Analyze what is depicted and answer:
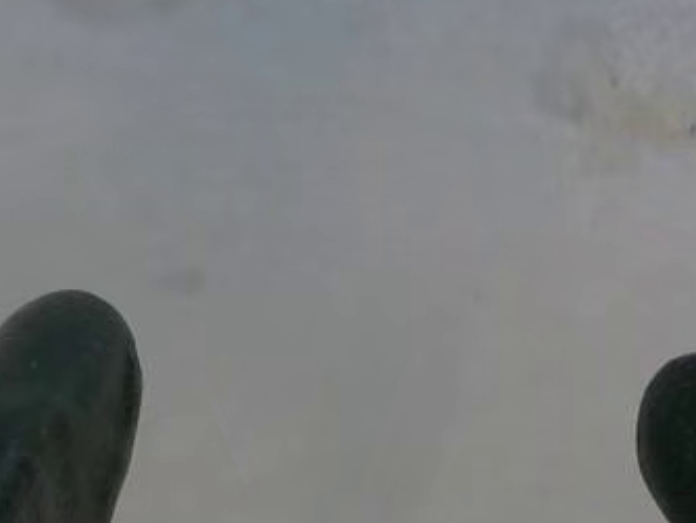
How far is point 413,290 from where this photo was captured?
0.484 m

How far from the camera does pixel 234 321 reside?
0.465 metres

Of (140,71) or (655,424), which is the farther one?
(140,71)

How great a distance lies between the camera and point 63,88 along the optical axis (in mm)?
385

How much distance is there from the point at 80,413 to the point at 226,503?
1.531 ft

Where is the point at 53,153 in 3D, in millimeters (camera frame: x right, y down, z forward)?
(-137, -50, 398)

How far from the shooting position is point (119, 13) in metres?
0.376

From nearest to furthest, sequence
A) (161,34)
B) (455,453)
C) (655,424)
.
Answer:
1. (655,424)
2. (161,34)
3. (455,453)

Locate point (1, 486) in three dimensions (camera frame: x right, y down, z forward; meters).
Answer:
(-0.027, 0.017, 0.064)

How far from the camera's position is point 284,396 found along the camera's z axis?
496 mm

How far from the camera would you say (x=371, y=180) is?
444 mm

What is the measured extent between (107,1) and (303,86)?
0.314 feet

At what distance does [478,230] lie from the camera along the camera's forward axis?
0.476 meters

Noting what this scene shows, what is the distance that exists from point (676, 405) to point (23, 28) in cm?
34.4

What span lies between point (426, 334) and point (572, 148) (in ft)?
0.438

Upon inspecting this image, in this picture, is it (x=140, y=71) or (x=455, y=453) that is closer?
(x=140, y=71)

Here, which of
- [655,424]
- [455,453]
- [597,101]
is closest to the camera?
[655,424]

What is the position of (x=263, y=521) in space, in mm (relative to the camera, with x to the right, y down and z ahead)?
(-55, 168, 537)

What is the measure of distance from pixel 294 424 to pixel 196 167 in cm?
17.4

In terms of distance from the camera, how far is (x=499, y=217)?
0.476 m

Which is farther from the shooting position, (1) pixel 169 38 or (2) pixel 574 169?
(2) pixel 574 169

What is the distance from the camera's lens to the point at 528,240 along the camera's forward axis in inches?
19.20

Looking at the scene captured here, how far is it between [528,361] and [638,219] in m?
0.108
